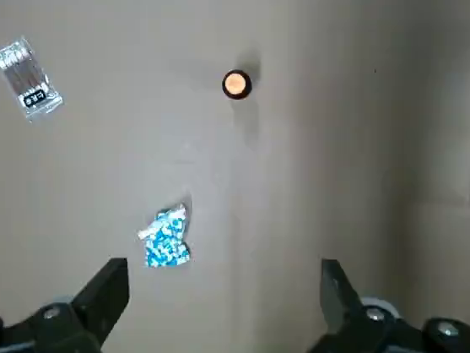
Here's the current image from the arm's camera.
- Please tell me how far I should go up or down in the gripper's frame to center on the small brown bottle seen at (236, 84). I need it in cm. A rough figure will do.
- For the arm to point straight at the small brown bottle seen at (236, 84), its up/down shift in the gripper's frame is 11 centimeters up.
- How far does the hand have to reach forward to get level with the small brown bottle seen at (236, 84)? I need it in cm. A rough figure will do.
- The small brown bottle seen at (236, 84) is 32 centimeters ahead.
